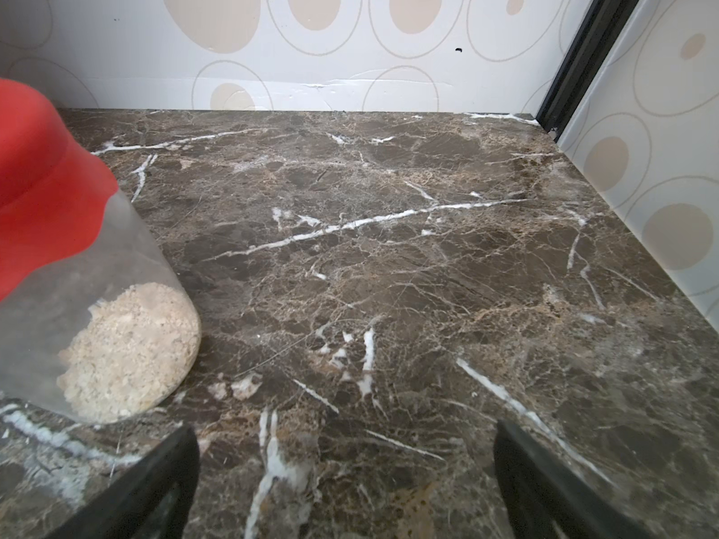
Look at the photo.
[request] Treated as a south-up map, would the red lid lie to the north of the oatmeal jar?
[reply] no
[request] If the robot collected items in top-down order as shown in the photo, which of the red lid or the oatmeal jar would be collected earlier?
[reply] the red lid
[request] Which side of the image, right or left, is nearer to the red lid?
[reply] left
